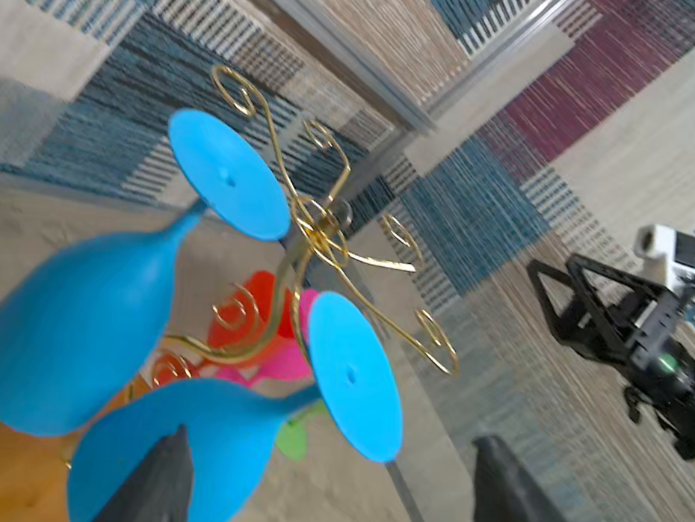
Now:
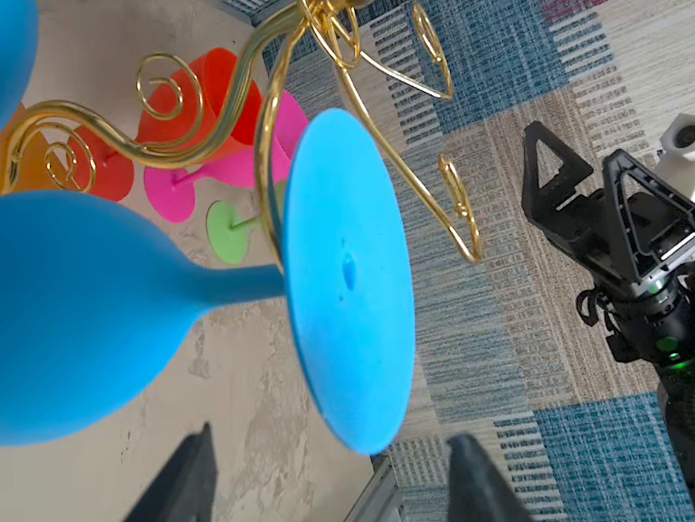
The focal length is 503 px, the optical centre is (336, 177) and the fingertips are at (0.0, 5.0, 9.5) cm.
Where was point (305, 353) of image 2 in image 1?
[340, 426]
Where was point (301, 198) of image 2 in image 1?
[317, 339]
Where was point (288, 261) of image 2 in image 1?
[316, 373]
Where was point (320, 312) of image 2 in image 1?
[339, 396]
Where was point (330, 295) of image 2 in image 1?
[343, 386]
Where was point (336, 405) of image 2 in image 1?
[359, 440]
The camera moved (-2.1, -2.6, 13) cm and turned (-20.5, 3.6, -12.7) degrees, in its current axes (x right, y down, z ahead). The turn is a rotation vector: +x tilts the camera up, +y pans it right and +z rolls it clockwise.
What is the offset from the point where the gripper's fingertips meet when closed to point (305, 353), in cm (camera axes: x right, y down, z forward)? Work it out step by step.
Match in image 1: (340, 426)
Lens distortion: small, but non-square pixels can throw off triangulation
Estimated depth ≈ 9.1 cm
Right of the camera ≈ -0.6 cm
Down from the camera ≈ 3.0 cm
From the fingertips = (right, down, depth) − fingertips = (-0.6, 3.0, 9.1) − (0.0, 5.0, 9.5) = (-0.6, -2.0, -0.4) cm
Would closing now pinch that exact spot? no
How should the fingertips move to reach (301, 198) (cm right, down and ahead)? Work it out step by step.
Match in image 1: (317, 339)
Lens distortion: small, but non-square pixels can throw off triangulation
Estimated depth ≈ 10.3 cm
Right of the camera = (x − centre x) × depth ÷ focal length = (301 − 336) × 10.3 ÷ 503 = -0.7 cm
Down from the camera = (y − centre y) × depth ÷ focal length = (198 − 177) × 10.3 ÷ 503 = 0.4 cm
From the fingertips = (right, down, depth) − fingertips = (-0.7, 0.4, 10.3) − (0.0, 5.0, 9.5) = (-0.7, -4.6, 0.8) cm
Would closing now pinch that exact spot? no
